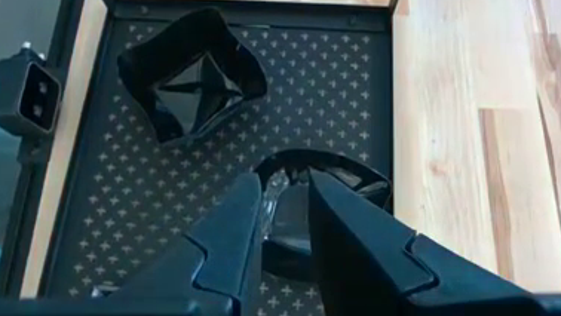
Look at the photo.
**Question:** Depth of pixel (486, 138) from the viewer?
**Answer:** 35.4 cm, roughly.

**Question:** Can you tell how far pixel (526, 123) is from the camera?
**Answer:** It's about 35.7 cm away.

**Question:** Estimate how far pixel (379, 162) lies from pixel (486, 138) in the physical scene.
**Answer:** Looks like 7.9 cm.

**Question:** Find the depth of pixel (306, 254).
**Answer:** I'd say 30.5 cm.

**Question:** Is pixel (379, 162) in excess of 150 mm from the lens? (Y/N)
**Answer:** Y

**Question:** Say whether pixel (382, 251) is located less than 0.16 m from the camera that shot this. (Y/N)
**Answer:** Y

